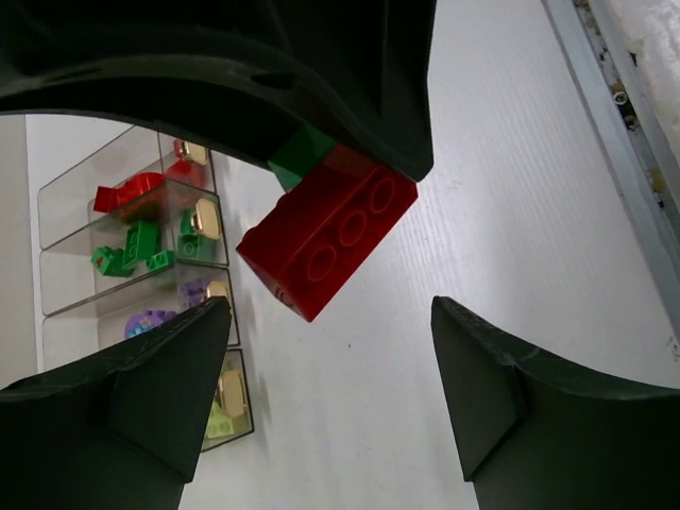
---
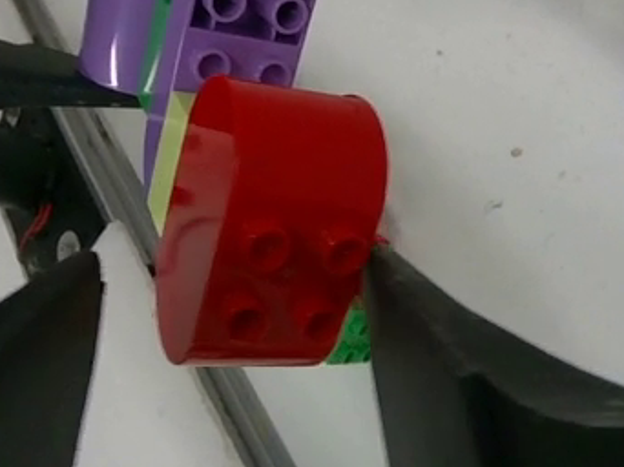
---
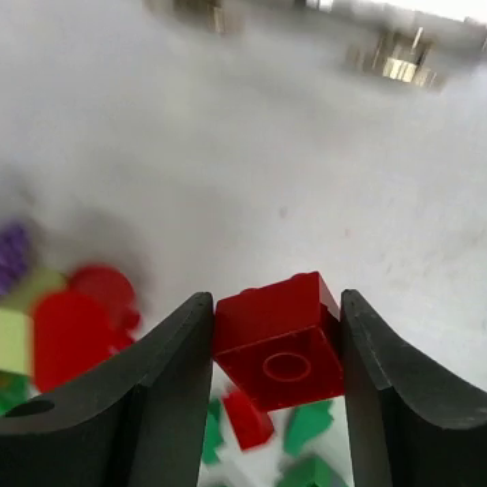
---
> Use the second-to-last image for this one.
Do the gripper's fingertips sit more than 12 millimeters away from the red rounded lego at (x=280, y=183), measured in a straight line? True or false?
True.
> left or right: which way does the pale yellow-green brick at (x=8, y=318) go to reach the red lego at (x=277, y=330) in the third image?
Right.
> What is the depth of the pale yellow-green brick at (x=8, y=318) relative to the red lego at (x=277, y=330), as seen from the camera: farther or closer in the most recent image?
Farther.
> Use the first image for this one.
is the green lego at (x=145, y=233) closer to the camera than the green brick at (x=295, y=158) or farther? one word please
Farther.
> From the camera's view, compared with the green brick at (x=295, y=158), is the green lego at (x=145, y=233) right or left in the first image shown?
Left.
